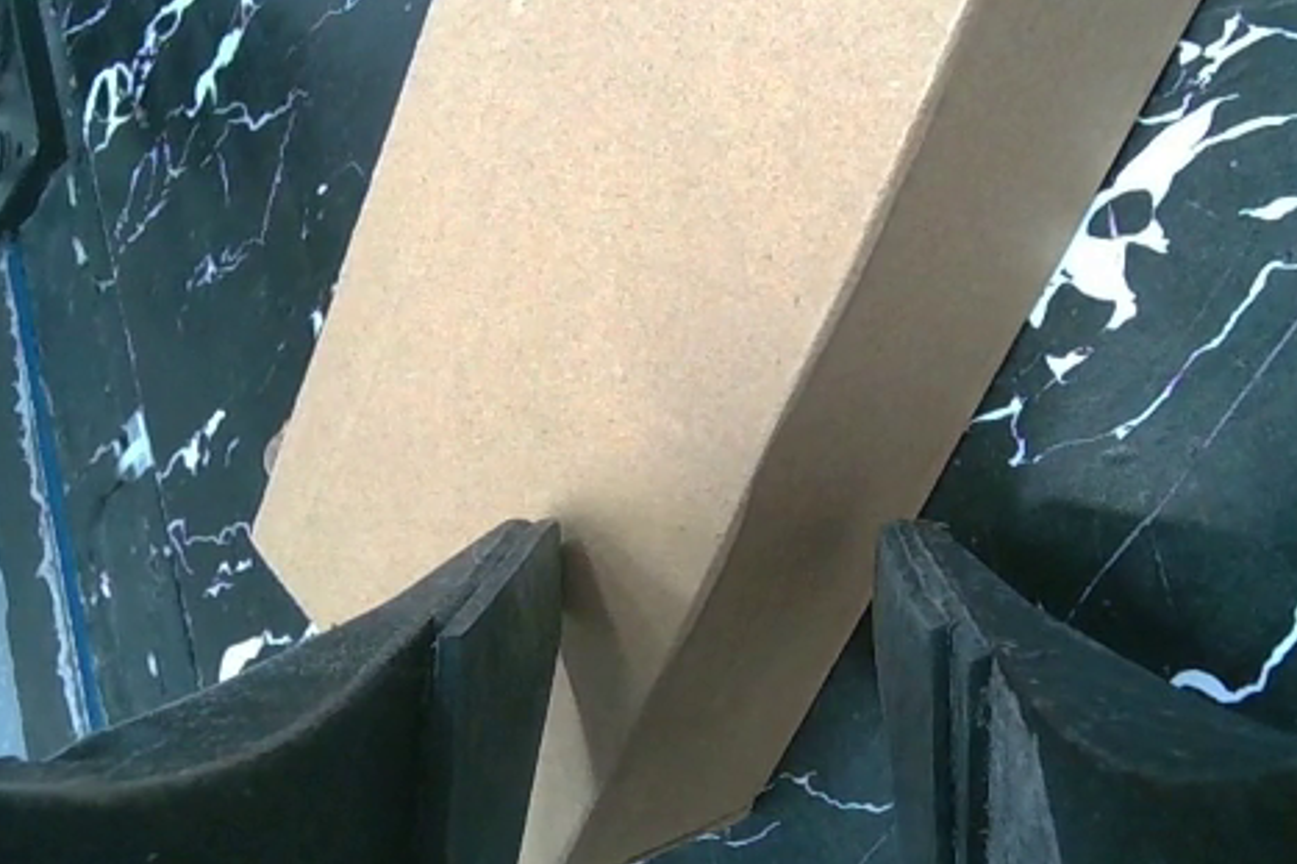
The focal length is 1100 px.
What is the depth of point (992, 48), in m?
0.123
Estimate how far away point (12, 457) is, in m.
0.399
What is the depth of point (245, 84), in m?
0.306
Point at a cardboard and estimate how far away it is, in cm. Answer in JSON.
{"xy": [801, 34], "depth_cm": 12.8}
